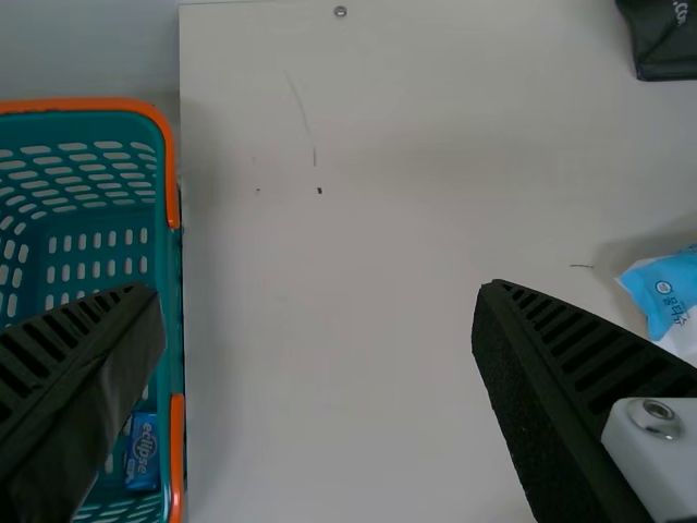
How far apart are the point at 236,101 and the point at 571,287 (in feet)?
1.21

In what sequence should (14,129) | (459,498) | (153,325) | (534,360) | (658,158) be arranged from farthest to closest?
1. (658,158)
2. (14,129)
3. (459,498)
4. (153,325)
5. (534,360)

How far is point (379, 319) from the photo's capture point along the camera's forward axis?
0.37 meters

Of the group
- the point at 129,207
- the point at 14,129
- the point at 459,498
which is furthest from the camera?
the point at 129,207

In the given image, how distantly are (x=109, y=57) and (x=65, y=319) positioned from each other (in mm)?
532

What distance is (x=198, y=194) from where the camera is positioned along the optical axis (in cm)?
39.7

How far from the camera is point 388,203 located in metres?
0.40

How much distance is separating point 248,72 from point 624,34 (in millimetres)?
416

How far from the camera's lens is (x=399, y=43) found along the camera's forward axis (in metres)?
0.45

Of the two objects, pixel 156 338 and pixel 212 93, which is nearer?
pixel 156 338

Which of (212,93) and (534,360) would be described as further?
(212,93)

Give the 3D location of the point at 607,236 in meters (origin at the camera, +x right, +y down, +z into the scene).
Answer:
(0.249, -0.017, 0.406)

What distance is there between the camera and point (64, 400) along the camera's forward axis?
7.3cm

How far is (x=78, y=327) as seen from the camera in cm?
9.3

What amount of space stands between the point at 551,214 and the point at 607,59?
0.659 feet

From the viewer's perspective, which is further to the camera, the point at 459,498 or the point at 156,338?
the point at 459,498

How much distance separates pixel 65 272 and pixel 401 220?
1.343 feet

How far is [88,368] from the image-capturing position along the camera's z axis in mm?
81

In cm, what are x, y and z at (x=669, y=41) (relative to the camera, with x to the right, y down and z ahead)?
(32.0, -21.3, 42.1)

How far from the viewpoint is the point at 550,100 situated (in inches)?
17.40

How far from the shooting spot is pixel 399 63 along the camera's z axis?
0.45 metres

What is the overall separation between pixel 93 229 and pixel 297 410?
0.36 meters

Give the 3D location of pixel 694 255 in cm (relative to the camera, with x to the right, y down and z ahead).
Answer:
(29.4, 0.0, 35.8)
